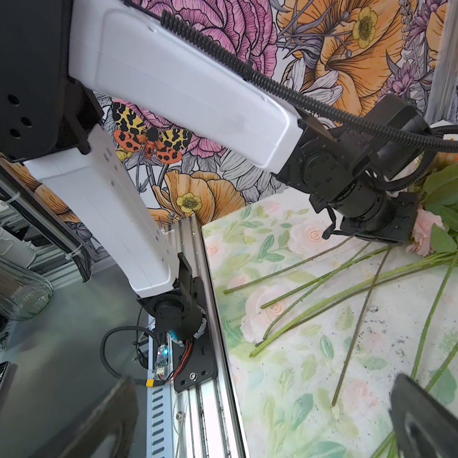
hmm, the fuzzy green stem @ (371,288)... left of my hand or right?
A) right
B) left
A
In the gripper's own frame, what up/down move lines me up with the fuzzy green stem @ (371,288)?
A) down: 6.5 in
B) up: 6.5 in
A
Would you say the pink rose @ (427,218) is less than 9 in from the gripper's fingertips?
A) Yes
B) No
B
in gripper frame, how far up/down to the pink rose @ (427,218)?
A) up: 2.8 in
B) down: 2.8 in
B
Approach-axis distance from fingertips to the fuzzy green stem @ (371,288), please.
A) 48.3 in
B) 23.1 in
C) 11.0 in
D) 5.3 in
C
